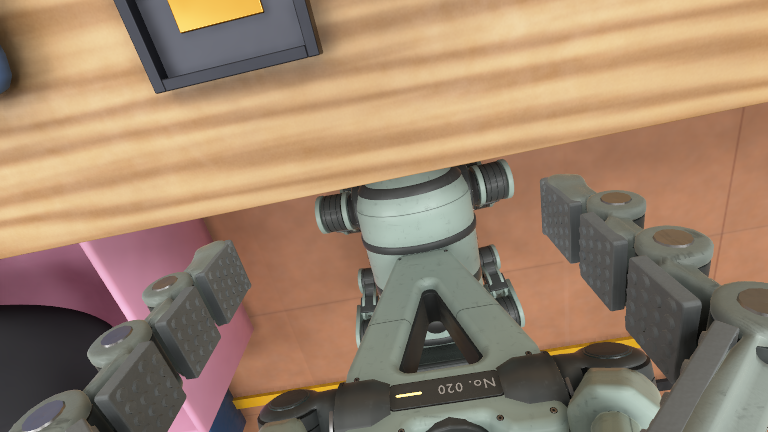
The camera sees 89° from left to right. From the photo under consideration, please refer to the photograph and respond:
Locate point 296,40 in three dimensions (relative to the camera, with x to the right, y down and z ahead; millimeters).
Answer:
(-110, -221, 491)

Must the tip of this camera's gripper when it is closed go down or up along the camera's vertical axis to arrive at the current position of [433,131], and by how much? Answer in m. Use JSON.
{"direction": "up", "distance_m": 0.127}

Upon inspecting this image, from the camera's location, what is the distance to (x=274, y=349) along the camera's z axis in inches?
69.52

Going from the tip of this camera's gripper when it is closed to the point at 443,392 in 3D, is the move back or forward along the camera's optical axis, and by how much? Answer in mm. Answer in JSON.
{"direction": "forward", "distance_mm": 350}

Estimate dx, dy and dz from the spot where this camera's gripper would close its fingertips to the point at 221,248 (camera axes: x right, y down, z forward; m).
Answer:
(-0.061, 0.005, -0.005)

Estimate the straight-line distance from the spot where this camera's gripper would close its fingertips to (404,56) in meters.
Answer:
0.42

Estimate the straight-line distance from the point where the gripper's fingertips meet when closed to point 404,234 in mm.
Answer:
658

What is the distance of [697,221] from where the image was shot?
4.852 feet

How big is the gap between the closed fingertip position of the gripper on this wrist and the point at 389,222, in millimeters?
651

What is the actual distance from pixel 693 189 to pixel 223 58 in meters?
1.63

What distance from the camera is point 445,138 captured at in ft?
1.83

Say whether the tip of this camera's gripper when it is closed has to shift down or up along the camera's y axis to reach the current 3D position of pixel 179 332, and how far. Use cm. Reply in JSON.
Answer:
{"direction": "down", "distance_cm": 2.6}

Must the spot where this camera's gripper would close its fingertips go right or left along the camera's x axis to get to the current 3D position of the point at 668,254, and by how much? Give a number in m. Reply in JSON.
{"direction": "right", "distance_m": 0.062}

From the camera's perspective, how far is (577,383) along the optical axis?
0.48m

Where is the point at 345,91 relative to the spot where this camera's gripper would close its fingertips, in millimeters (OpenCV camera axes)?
(-53, -177, 381)

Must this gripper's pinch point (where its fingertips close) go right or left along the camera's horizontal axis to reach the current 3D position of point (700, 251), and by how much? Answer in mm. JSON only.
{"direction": "right", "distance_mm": 68}

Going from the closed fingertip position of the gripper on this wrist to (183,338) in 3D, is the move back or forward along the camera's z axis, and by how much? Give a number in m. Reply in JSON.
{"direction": "back", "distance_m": 0.037}

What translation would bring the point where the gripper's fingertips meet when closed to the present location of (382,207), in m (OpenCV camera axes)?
(-0.004, -0.025, 0.648)

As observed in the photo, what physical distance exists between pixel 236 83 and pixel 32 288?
169.7cm

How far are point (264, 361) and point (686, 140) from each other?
6.239 feet
